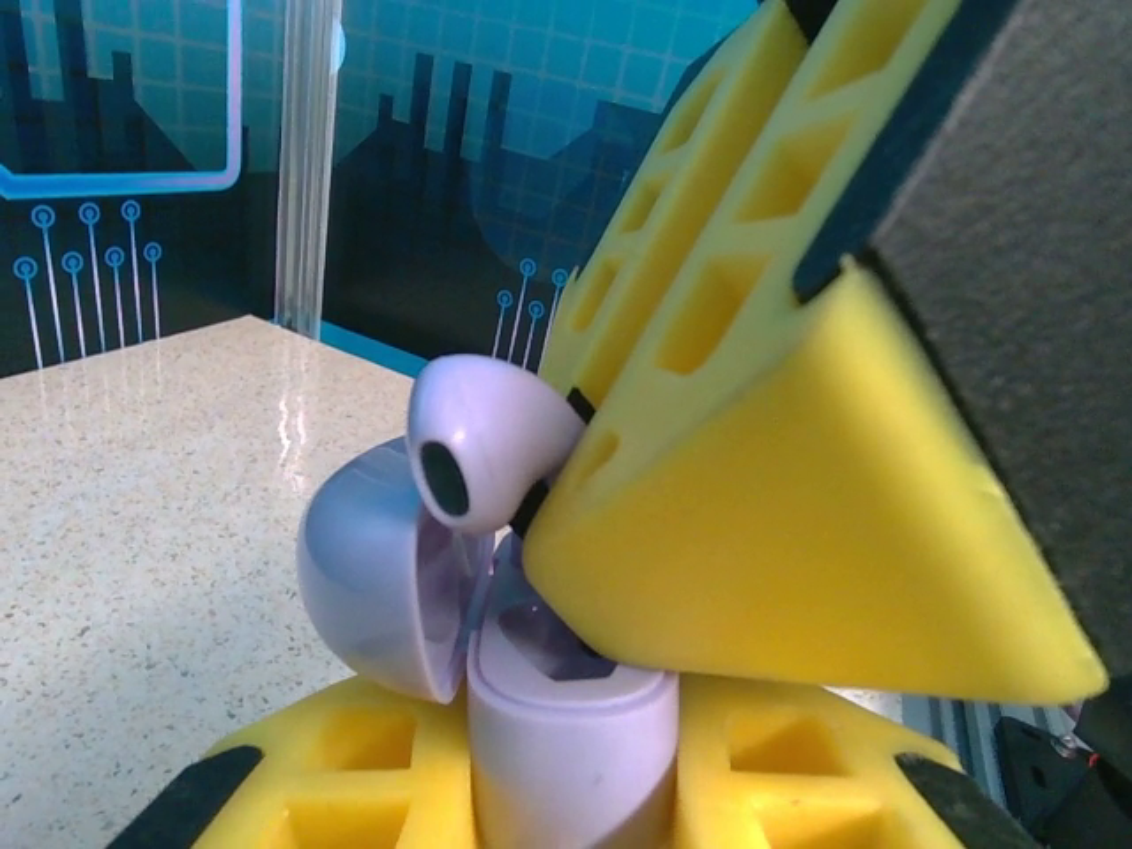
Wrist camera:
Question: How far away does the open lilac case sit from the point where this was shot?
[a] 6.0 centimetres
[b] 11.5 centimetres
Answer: a

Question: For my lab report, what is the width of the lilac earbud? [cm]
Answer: 1.4 centimetres

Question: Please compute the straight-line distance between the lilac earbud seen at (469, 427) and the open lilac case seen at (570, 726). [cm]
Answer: 2.8 centimetres

